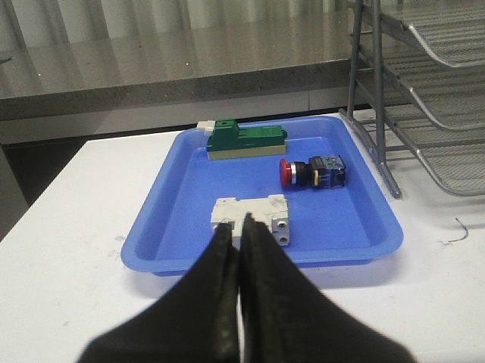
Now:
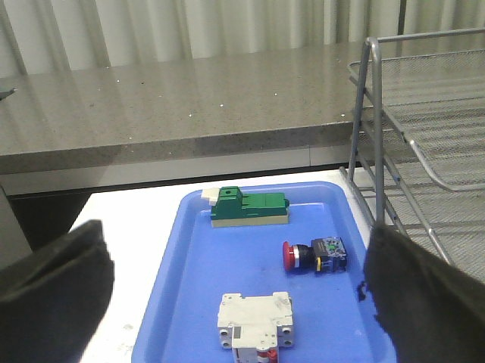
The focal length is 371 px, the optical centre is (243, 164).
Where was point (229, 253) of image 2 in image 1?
[226, 178]
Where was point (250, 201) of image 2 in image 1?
[247, 133]
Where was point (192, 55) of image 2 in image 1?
[191, 26]
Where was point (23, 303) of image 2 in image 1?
on the gripper
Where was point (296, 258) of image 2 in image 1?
[293, 173]
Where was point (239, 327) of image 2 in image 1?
[233, 222]
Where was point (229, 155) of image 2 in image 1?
[226, 98]
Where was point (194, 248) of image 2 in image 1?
[189, 176]
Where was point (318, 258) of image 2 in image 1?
[316, 171]
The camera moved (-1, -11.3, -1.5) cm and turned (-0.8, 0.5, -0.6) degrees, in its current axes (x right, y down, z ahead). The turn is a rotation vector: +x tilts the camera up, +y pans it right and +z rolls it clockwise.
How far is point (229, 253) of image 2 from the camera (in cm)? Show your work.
In image 1: (226, 178)
Lens distortion: small
Corrected for the turn = (226, 178) rotated by (0.8, -0.5, 0.6) degrees = (223, 173)
Shift in y = 173 - 253 = -80 px
Pixels from centre = 173 - 164 = 9 px
Depth = (focal length × move down - pixels from centre × move ahead) / shift = (371 × (-11.3) - 9 × (-1.5)) / (-80) = (-4192.3 - (-13.5)) / (-80) = -4178.8 / (-80) = 52.2 cm
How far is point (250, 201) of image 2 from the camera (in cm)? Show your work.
In image 1: (247, 133)
Lens distortion: small
Corrected for the turn = (247, 133) rotated by (0.8, -0.5, 0.6) degrees = (244, 128)
Shift in y = 128 - 201 = -73 px
Pixels from centre = 128 - 164 = -36 px
Depth = (focal length × move down - pixels from centre × move ahead) / shift = (371 × (-11.3) - (-36) × (-1.5)) / (-73) = (-4192.3 - 54) / (-73) = -4246.3 / (-73) = 58.2 cm
